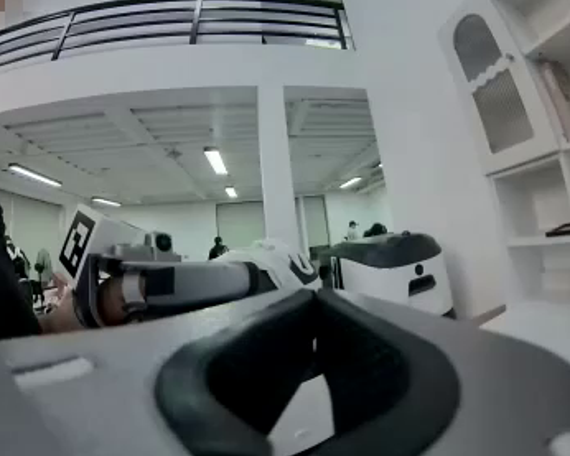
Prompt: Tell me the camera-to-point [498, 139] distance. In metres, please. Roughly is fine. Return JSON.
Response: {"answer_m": 0.6}

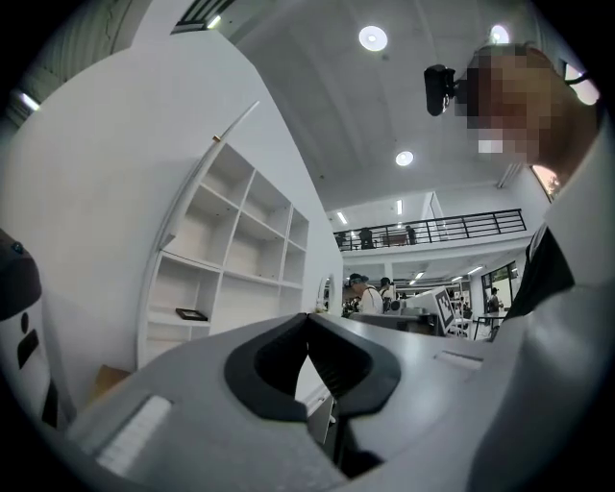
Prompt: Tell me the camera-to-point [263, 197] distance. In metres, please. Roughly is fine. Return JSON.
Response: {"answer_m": 1.1}

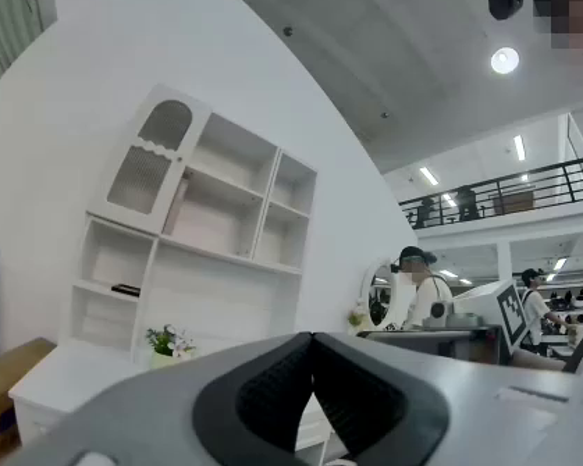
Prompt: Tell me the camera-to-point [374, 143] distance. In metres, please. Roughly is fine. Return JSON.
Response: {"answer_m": 5.4}

